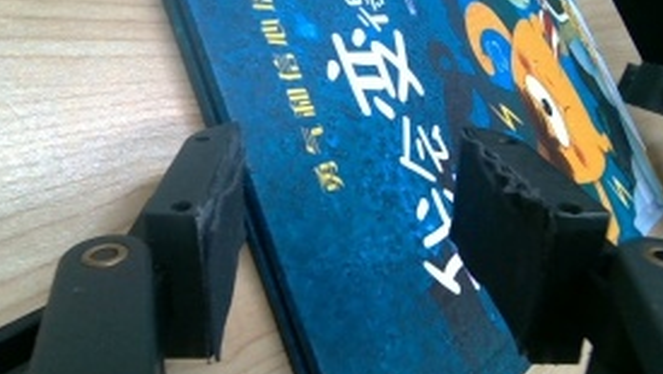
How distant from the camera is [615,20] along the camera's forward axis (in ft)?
1.403

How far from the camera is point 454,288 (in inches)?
5.57

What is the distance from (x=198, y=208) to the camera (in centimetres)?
6.8

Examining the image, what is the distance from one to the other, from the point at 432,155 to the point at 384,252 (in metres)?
0.048

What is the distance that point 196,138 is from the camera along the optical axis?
0.089 metres

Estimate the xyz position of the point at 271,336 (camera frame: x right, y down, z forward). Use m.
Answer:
(-0.012, 0.029, 0.101)

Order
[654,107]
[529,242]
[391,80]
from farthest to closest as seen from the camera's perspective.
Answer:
1. [654,107]
2. [391,80]
3. [529,242]

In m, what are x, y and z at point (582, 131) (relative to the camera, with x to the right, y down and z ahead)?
(0.118, -0.027, 0.254)

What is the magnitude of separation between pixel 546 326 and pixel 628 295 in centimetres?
1.7

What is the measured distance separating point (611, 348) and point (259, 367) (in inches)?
2.44

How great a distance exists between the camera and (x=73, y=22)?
0.099 meters

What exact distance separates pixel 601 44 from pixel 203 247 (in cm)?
38.3

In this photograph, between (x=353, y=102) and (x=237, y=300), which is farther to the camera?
(x=353, y=102)

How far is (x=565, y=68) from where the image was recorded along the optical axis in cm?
26.8

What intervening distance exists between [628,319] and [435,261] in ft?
0.243

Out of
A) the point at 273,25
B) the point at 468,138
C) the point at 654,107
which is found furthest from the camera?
the point at 654,107

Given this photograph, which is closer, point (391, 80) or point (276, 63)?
point (276, 63)

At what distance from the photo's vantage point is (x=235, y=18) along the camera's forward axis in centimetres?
11.4

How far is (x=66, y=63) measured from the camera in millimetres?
96

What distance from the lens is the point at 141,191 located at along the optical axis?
0.099 meters

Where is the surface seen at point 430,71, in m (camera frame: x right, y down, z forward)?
(0.033, -0.039, 0.176)

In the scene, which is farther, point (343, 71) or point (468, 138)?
point (343, 71)

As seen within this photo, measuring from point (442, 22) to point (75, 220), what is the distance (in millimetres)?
151
